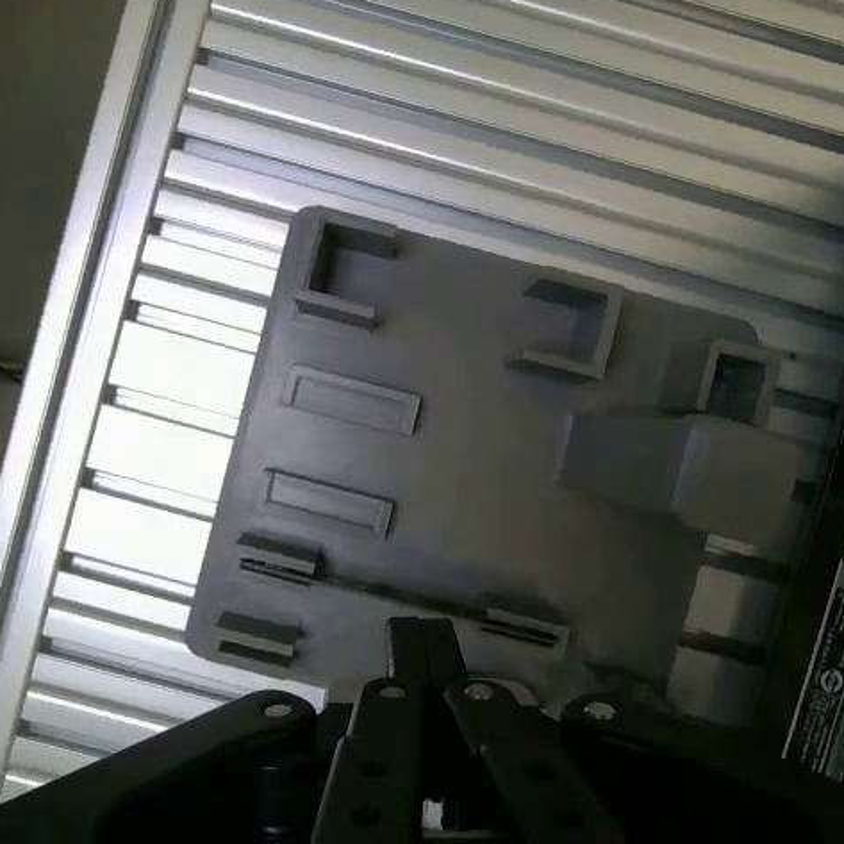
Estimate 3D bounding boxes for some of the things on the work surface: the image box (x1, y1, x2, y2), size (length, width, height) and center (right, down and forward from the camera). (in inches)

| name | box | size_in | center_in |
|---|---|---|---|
| gray plastic fixture board | [187, 209, 798, 694] | [8.5, 7.7, 5.7] | [1.1, 1.0, 9.9] |

